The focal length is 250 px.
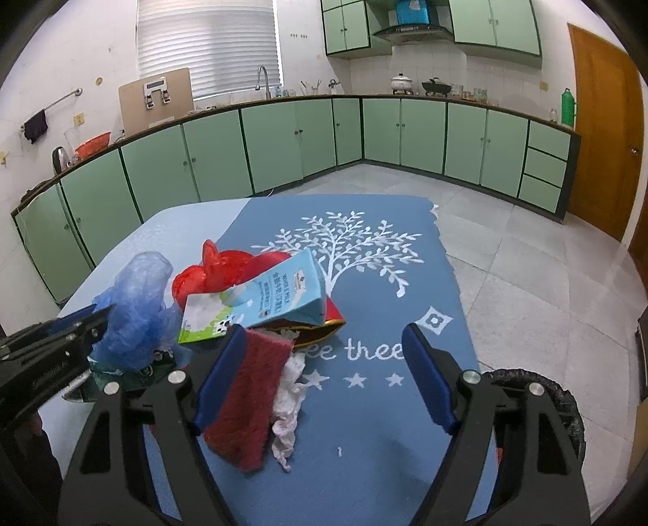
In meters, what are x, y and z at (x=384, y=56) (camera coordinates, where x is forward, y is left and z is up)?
(2.054, -0.682, 2.413)

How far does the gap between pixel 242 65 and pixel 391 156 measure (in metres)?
1.73

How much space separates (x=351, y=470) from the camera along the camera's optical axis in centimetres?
10.8

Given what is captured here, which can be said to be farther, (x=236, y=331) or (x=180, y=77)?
(x=180, y=77)

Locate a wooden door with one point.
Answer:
(604, 122)

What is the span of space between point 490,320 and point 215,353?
0.95 metres

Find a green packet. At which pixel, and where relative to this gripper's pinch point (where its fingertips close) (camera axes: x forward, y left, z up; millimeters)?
(133, 376), offset (23, 170, -61)

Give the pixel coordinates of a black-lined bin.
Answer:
[568, 412]

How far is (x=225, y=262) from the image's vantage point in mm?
195

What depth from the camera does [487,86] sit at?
59.70 inches

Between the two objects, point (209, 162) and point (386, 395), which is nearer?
point (386, 395)

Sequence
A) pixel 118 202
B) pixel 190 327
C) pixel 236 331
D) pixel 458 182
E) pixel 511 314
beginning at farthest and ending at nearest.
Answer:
pixel 458 182 > pixel 118 202 > pixel 511 314 > pixel 190 327 > pixel 236 331

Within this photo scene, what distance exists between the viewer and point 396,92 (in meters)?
2.01

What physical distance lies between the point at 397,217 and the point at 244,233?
0.739 feet

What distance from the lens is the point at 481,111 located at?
1385mm

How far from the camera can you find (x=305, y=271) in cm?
16.5

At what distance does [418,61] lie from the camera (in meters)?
1.84

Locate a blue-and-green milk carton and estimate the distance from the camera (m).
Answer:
(274,302), 0.162 m

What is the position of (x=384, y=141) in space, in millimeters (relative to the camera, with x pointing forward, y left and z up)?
(2216, -593, 1239)

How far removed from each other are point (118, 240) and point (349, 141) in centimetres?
219.1

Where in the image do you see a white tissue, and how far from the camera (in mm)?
[290, 389], 130 mm

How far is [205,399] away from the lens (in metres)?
0.07
